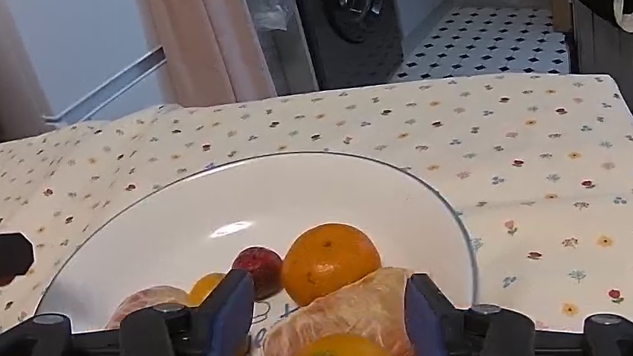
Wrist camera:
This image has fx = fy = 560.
Operator: What is the length of the orange seen at <333, 255> at its widest or tallest, whichever is longer? Answer in cm.
Robot: 4.2 cm
Operator: closer one? the orange seen at <333, 255> / the white plate
Robot: the orange
